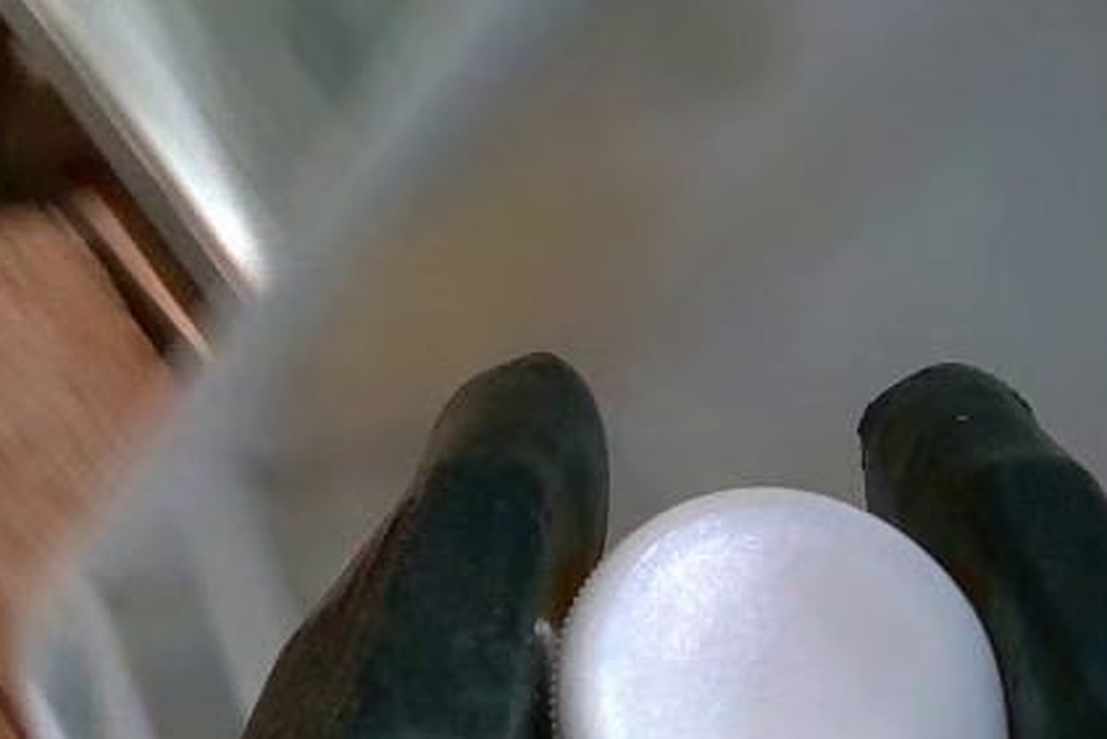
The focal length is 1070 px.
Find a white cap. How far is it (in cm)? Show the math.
Position in the image: (779, 700)
Edge pixels: (558, 736), (1005, 736)
Size in pixels = 1005 − 558 = 447 px
Physical size ≈ 2.7 cm
Distance = focal length × physical size ÷ size in pixels = 1070 × 2.7 ÷ 447 = 6.5 cm
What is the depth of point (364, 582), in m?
0.066
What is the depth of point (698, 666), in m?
0.065
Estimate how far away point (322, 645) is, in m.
0.062
